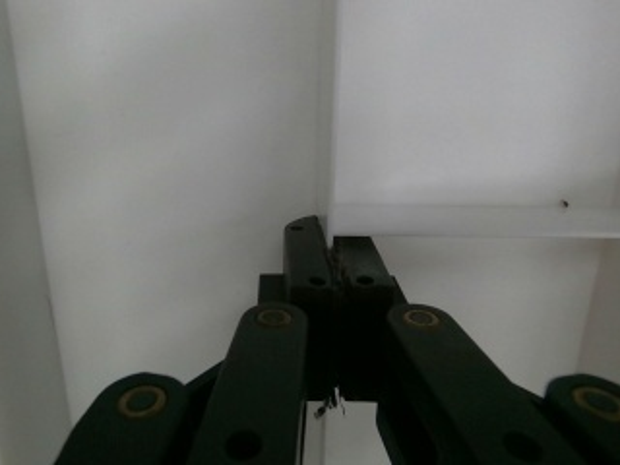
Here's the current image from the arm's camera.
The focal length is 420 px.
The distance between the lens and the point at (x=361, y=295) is 3 inches.
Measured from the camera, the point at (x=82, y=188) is 5 inches away.
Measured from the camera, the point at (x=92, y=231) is 6 inches away.
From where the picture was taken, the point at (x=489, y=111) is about 5 inches away.
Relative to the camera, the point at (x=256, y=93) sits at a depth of 5 inches.
